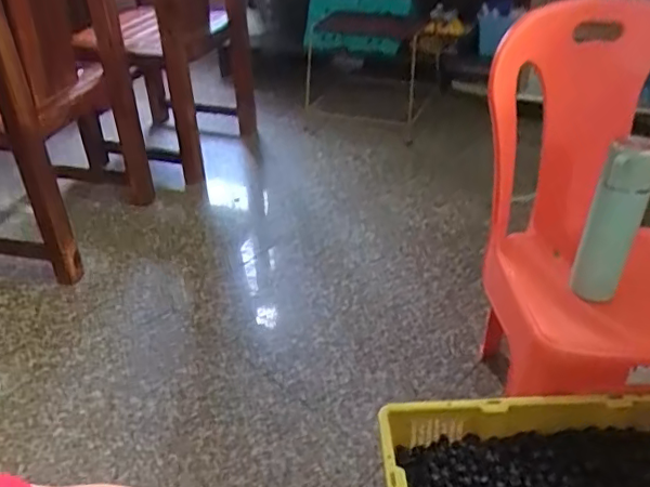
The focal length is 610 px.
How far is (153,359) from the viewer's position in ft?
4.049

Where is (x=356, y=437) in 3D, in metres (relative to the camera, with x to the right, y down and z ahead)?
(0.055, 0.337, 1.050)

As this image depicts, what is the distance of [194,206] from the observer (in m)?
1.667

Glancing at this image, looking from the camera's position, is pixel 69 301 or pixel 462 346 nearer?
pixel 462 346

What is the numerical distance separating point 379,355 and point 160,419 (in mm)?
430

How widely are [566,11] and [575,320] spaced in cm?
44.0

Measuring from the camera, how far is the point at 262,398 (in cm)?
112.1

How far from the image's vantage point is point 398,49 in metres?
2.117

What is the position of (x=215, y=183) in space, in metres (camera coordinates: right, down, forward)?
(-0.374, -0.204, 2.046)

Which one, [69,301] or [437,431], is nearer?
[437,431]

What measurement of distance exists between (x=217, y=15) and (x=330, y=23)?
1.254 ft

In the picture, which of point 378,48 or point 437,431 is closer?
point 437,431

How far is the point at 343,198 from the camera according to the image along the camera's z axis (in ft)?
5.417

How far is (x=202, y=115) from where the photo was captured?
207.1cm

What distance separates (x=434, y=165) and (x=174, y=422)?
1.020 meters

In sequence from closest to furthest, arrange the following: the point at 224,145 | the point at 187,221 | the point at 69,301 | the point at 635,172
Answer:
the point at 635,172 < the point at 69,301 < the point at 187,221 < the point at 224,145

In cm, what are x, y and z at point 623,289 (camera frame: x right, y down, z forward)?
(44.5, 6.9, 91.7)

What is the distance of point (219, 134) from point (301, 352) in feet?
3.888

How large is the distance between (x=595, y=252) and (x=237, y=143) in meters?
1.309

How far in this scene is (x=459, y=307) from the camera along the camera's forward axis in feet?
4.253

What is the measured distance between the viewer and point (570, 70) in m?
0.919

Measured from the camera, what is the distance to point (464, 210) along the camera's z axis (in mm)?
1573

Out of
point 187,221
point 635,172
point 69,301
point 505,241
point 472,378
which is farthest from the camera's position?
point 187,221
